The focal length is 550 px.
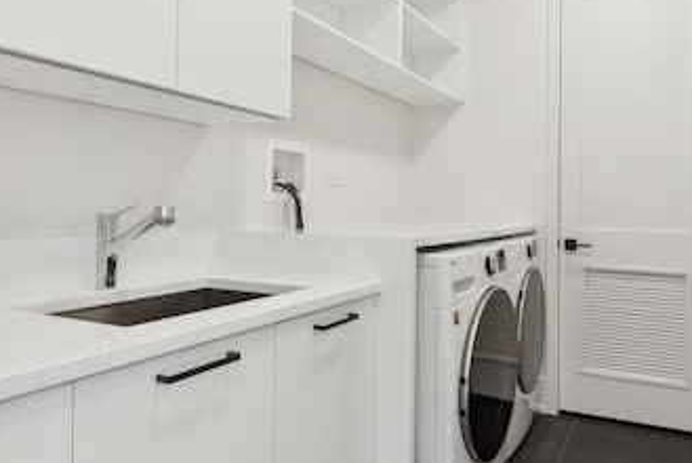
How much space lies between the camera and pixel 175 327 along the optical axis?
3.28 feet

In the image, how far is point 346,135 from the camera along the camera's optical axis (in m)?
2.60

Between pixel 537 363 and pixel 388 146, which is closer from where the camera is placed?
pixel 537 363

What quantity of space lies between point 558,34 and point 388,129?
1.03 meters

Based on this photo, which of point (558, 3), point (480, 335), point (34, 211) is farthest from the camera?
point (558, 3)

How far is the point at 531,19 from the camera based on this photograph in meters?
2.79

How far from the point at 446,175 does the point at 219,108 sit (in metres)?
1.81

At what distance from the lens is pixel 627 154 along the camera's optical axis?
257cm

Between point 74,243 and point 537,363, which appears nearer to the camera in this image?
point 74,243

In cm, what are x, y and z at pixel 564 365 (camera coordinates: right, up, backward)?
(114, -68, -275)

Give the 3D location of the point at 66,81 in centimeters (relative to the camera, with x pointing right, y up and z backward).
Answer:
(-60, 33, -124)

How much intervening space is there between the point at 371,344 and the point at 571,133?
182 cm

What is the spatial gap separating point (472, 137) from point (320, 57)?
114 centimetres

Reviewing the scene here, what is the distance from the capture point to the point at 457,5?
9.75ft

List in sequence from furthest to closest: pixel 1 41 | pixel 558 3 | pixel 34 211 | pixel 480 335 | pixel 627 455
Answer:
pixel 558 3 > pixel 627 455 > pixel 480 335 > pixel 34 211 > pixel 1 41

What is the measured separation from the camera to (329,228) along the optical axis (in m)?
2.38

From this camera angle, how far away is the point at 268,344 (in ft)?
3.84

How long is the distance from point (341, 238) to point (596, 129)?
1751 millimetres

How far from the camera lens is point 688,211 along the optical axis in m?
2.43

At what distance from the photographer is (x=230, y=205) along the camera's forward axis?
1967mm

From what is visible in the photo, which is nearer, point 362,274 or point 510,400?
point 362,274

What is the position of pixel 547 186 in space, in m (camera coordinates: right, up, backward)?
(1.07, 0.24, -2.76)

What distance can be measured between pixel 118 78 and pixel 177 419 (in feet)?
2.33
